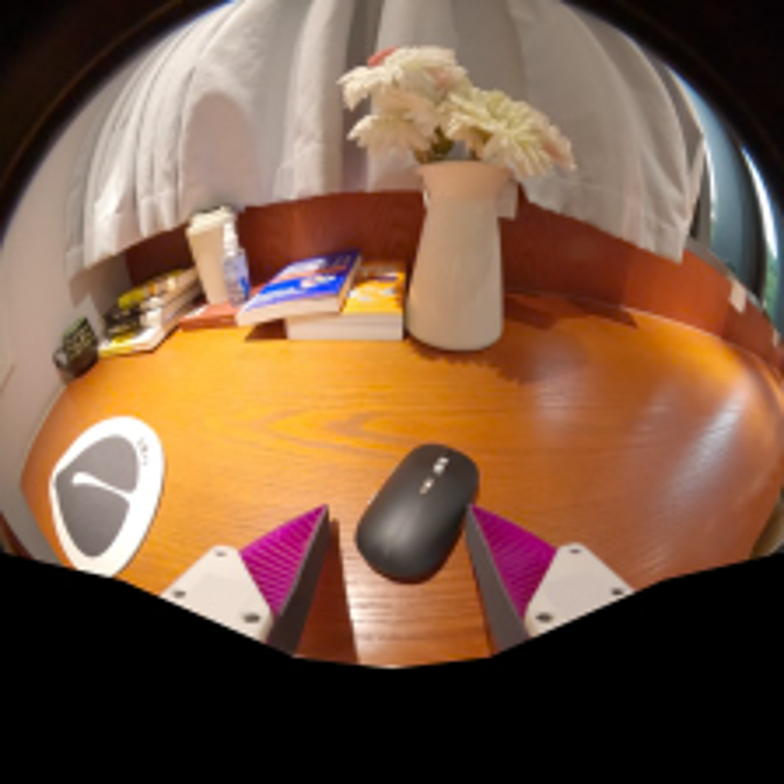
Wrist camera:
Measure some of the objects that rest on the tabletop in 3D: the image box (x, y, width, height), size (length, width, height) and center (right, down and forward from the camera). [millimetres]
black computer mouse: [357, 444, 123, 137], [90, 57, 34], [18, 79, 185] mm

